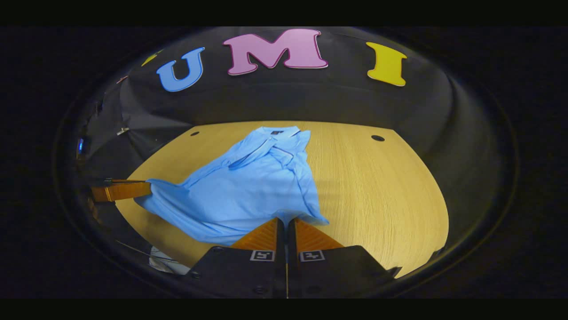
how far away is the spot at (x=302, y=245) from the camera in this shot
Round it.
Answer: I'd estimate 9 cm.
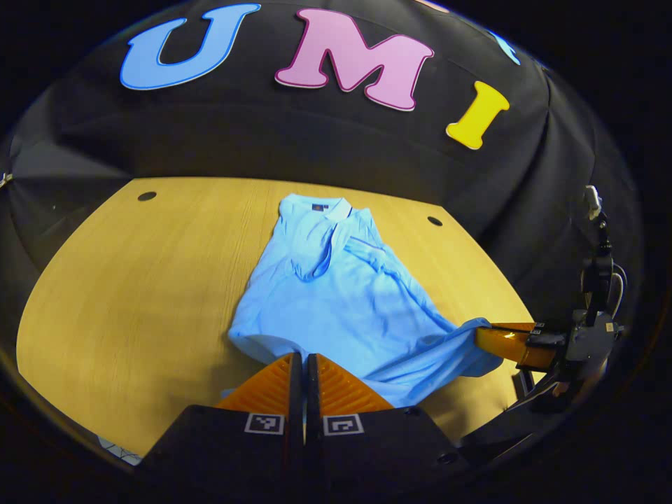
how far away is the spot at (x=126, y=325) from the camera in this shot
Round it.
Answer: I'd estimate 18 cm.
